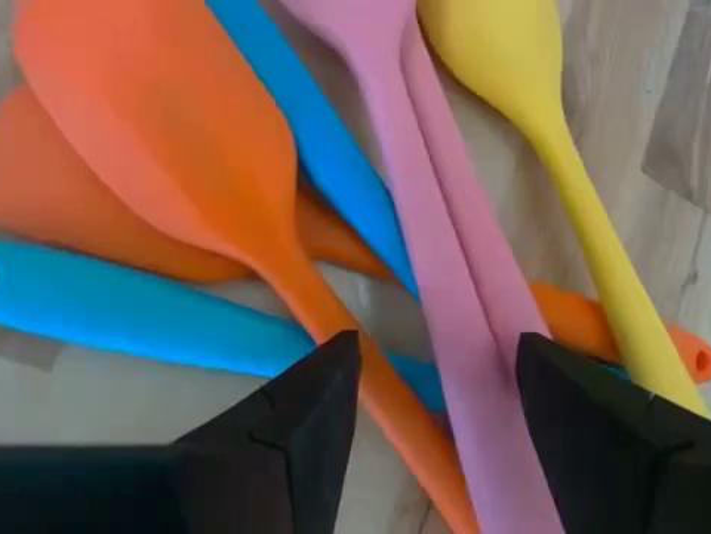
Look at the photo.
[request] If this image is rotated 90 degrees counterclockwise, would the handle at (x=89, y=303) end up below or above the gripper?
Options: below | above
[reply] below
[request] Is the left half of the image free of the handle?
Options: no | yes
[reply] no
